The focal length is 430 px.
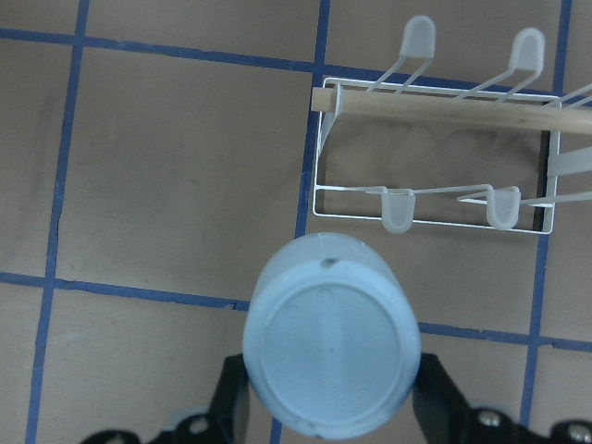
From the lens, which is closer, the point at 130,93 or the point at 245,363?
the point at 245,363

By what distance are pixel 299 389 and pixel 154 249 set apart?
0.31 m

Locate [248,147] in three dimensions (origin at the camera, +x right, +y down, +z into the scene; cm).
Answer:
(-4.8, -7.3, 41.9)

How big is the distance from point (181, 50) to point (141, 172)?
0.411 feet

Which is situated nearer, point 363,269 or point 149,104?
point 363,269

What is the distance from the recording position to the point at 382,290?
13.7 cm

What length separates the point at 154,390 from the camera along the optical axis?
0.42 m

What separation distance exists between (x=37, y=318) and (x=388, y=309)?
40.7cm

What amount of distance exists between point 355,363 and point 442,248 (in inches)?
11.98

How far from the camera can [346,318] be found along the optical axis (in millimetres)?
139

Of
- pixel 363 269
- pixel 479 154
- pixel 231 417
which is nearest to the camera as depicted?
pixel 231 417

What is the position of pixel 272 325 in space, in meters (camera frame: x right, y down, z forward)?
(-0.008, 0.033, 0.139)

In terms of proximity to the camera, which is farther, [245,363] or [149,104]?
[149,104]

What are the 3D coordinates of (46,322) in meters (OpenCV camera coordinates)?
(-0.246, 0.099, 0.421)

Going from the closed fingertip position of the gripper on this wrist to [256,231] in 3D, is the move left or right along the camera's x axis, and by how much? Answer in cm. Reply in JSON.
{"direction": "left", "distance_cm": 5.2}

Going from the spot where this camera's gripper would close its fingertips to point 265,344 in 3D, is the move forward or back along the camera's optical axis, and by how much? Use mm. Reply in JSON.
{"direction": "back", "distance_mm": 20}

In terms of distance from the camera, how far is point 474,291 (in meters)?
0.42

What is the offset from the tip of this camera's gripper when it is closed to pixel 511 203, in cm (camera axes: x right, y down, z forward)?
(11.8, -6.9, 10.2)

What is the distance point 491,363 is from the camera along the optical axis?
41.9 centimetres

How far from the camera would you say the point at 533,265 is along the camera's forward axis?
0.42 meters

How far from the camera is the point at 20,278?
1.380ft

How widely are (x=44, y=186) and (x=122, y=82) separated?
0.416ft

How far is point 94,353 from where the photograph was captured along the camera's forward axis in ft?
1.38

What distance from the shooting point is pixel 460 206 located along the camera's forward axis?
418mm

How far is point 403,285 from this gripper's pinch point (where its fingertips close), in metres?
0.28

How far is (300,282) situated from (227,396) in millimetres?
40

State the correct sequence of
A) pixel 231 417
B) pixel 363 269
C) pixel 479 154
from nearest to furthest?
pixel 231 417, pixel 363 269, pixel 479 154
